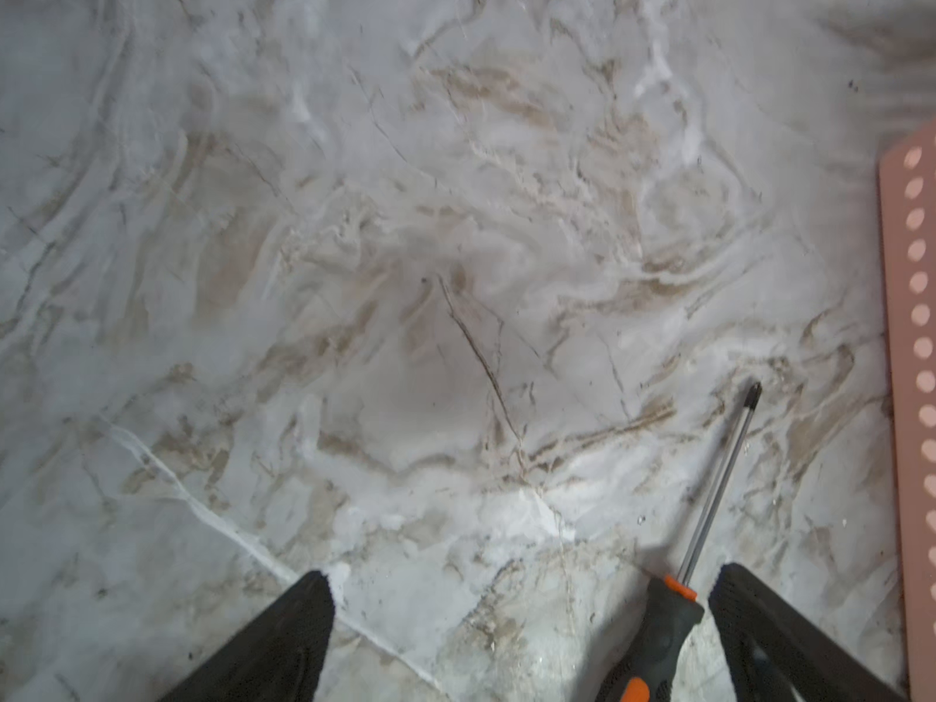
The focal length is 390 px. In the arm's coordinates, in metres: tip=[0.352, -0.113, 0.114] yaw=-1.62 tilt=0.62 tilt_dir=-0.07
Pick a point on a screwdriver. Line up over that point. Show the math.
Screwdriver: pixel (643, 671)
Where the gripper would land: (516, 509)
Gap right in the image ≈ 0.054 m
Gap up in the image ≈ -0.059 m
Image right, in the arm's axes = (cos(yaw), sin(yaw)) = (cos(-1.62), sin(-1.62)) = (-0.049, -0.999)
Image up, in the arm's axes = (-sin(yaw), cos(yaw)) = (0.999, -0.049)
Move = gap right × image right + gap up × image up = 0.054 × (-0.049, -0.999) + (-0.059) × (0.999, -0.049) = (-0.062, -0.051) m
Goal = tip + move = (0.352, -0.113) + (-0.062, -0.051) = (0.290, -0.164) m
Distance to move = √((-0.062)² + (-0.051)²) = 0.080 m
Lined up to begin with (within 0.02 m)? 0.080 ≥ 0.02, so no
